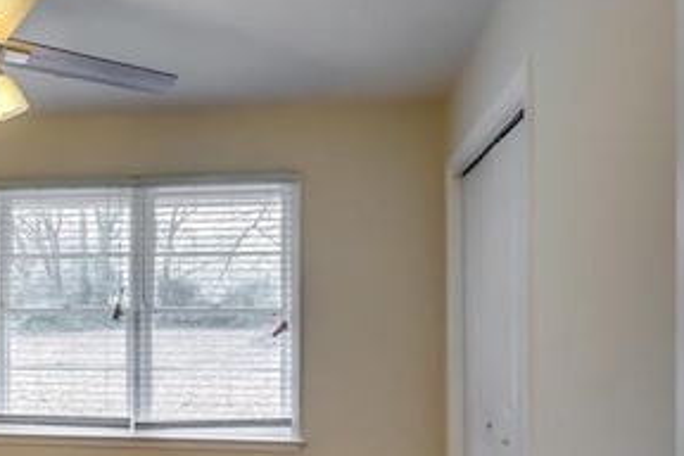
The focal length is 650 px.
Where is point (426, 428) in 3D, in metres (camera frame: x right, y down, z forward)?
(0.41, 1.01, 3.25)

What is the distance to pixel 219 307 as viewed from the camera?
3301mm

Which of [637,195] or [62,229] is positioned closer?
[637,195]

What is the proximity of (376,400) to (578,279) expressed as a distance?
6.06 ft

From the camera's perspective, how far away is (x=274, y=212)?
3.39m

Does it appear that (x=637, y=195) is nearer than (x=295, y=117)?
Yes

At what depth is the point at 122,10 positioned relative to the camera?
2327 millimetres

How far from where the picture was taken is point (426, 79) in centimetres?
319

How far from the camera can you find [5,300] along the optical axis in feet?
10.8

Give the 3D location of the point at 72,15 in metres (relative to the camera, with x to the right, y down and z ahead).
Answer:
(-0.97, -0.75, 2.33)

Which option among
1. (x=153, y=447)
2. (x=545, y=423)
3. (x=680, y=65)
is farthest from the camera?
(x=153, y=447)

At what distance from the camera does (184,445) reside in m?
3.17

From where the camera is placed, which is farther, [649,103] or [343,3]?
[343,3]

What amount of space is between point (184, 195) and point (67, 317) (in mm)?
908

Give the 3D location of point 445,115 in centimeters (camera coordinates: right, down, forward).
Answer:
(47, -53, 343)

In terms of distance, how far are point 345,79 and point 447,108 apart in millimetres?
570

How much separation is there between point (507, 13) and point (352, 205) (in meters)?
1.29

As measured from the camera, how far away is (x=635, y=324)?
1329 mm

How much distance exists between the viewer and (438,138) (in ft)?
11.3

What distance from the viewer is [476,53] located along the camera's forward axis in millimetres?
2799

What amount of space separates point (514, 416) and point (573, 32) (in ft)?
4.21

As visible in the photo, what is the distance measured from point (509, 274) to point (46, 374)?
2.40m

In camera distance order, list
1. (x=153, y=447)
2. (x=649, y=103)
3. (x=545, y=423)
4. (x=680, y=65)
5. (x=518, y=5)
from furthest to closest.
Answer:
(x=153, y=447), (x=518, y=5), (x=545, y=423), (x=649, y=103), (x=680, y=65)
